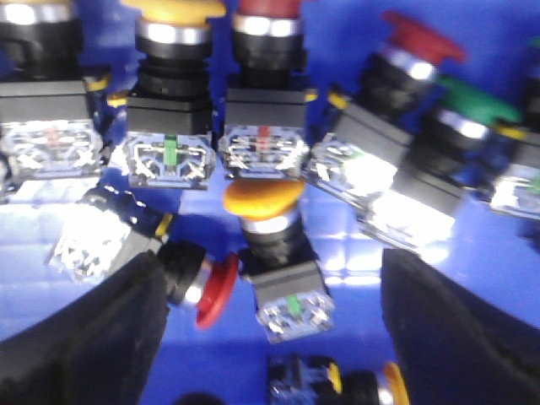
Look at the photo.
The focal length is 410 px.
> Can you tell how far the red button located at <218, 291> is from the camera?
Maybe 7.2 in.
> How far sideways must you move the gripper to be aligned with the red button located at <218, 291>?
0.9 in to the left, more or less.
> Check the distance from my fingertips to the yellow button located at <262, 197>.
About 2.3 in from the yellow button located at <262, 197>.
